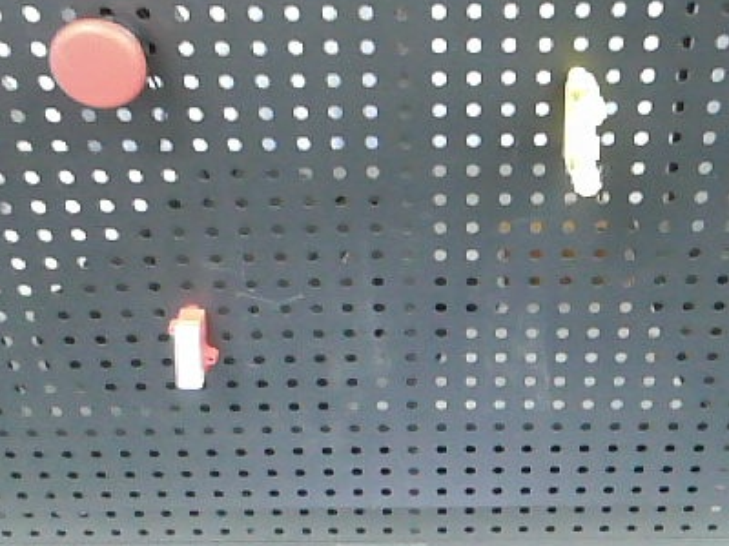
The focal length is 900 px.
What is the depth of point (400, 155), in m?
0.42
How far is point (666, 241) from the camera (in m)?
0.44
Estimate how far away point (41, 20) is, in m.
0.39
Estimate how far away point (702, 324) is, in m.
0.47
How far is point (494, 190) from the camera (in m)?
0.43
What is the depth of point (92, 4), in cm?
38.6
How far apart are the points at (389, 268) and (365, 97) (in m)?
0.09
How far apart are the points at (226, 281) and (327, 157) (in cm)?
8.6
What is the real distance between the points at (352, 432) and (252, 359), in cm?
7.1
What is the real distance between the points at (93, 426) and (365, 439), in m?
0.15
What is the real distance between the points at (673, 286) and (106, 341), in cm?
29.3
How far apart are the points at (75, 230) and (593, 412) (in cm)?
28.5
